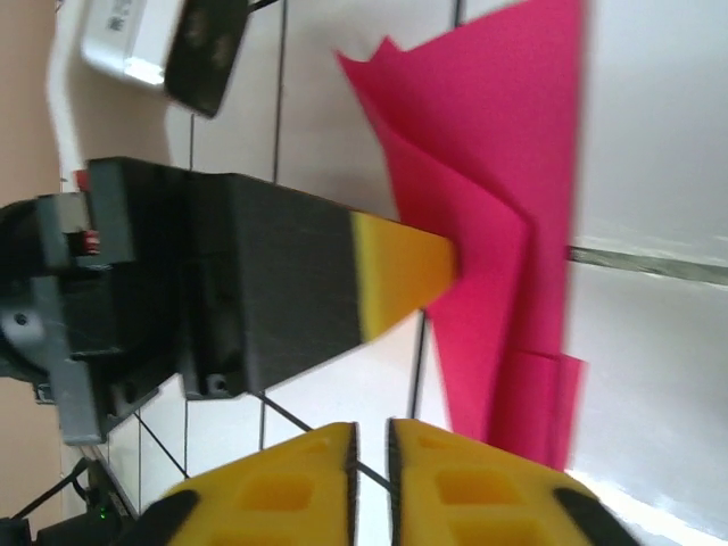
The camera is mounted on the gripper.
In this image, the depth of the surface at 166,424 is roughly 35.0 centimetres.
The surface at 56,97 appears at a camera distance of 11.8 centimetres.
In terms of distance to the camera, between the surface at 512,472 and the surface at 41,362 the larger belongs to the surface at 41,362.
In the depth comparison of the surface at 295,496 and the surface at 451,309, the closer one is the surface at 295,496.
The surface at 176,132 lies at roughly 30.2 centimetres from the camera.
